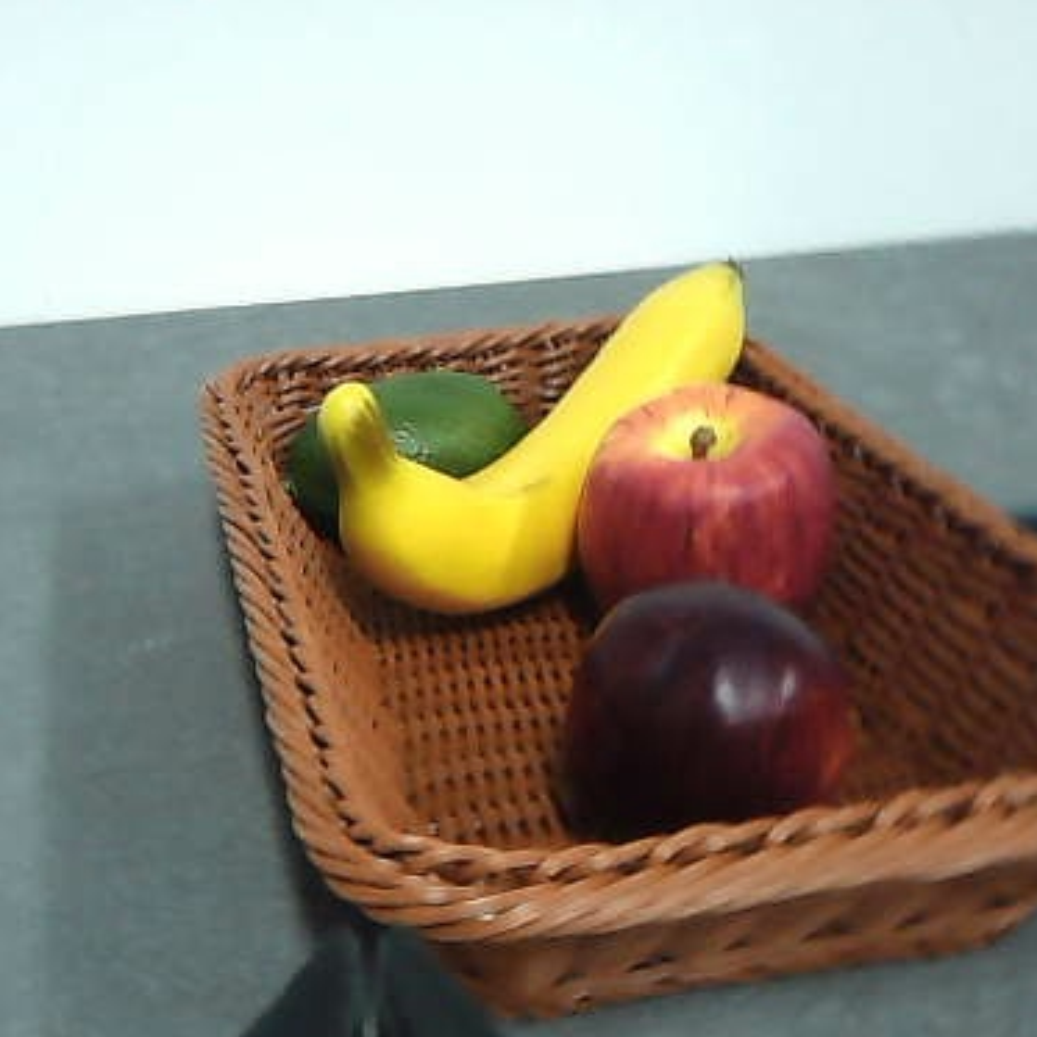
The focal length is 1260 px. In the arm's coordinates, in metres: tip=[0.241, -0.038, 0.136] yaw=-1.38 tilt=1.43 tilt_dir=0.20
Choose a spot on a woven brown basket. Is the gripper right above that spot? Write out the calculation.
Woven brown basket: at (379, 832)
Where the gripper would land: below the image
Error right in the image ≈ 0.000 m
Error up in the image ≈ 0.088 m
Image right, in the arm's axes = (cos(yaw), sin(yaw)) = (cos(-1.38), sin(-1.38)) = (0.190, -0.982)
Image up, in the arm's axes = (-sin(yaw), cos(yaw)) = (0.982, 0.190)
Move = error right · image right + error up · image up = 0.000 · (0.190, -0.982) + 0.088 · (0.982, 0.190) = (0.086, 0.017) m
New position = tip + move = (0.241, -0.038) + (0.086, 0.017) = (0.327, -0.021) m
Length of the move = √(0.086² + 0.017²) = 0.088 m
Lined up (within 0.02 m)? 0.088 ≥ 0.02, so no
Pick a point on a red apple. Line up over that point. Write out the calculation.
Red apple: at (710, 493)
Where the gripper would land: below the image
Error right in the image ≈ 0.085 m
Error up in the image ≈ 0.212 m
Image right, in the arm's axes = (cos(yaw), sin(yaw)) = (cos(-1.38), sin(-1.38)) = (0.190, -0.982)
Image up, in the arm's axes = (-sin(yaw), cos(yaw)) = (0.982, 0.190)
Move = error right · image right + error up · image up = 0.085 · (0.190, -0.982) + 0.212 · (0.982, 0.190) = (0.224, -0.043) m
New position = tip + move = (0.241, -0.038) + (0.224, -0.043) = (0.465, -0.081) m
Length of the move = √(0.224² + (-0.043)²) = 0.228 m
Lined up to begin with (within 0.02 m)? 0.228 ≥ 0.02, so no
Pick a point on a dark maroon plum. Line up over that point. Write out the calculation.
Dark maroon plum: at (704, 707)
Where the gripper would land: below the image
Error right in the image ≈ 0.067 m
Error up in the image ≈ 0.132 m
Image right, in the arm's axes = (cos(yaw), sin(yaw)) = (cos(-1.38), sin(-1.38)) = (0.190, -0.982)
Image up, in the arm's axes = (-sin(yaw), cos(yaw)) = (0.982, 0.190)
Move = error right · image right + error up · image up = 0.067 · (0.190, -0.982) + 0.132 · (0.982, 0.190) = (0.142, -0.041) m
New position = tip + move = (0.241, -0.038) + (0.142, -0.041) = (0.383, -0.079) m
Length of the move = √(0.142² + (-0.041)²) = 0.148 m
Lined up to begin with (within 0.02 m)? 0.148 ≥ 0.02, so no
